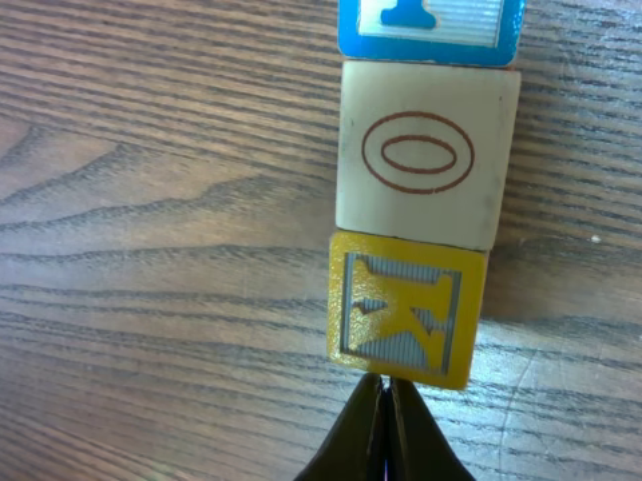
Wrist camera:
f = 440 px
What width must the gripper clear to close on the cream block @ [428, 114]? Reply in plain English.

1.1 inches

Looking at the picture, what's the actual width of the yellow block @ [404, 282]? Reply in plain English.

Probably around 1.1 inches.

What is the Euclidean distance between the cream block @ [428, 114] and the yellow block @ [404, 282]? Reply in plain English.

Around 1.2 inches, point to point.

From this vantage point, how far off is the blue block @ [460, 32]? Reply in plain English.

Around 2.6 inches.

